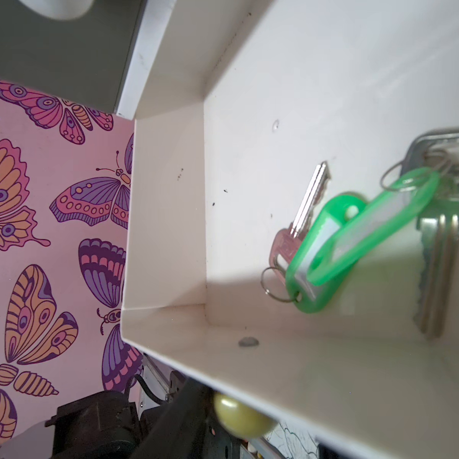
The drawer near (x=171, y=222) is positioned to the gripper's left.
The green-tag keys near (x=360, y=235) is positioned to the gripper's right.
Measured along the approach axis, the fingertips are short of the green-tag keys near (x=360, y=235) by 1.8 cm.
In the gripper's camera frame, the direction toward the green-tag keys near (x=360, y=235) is up.
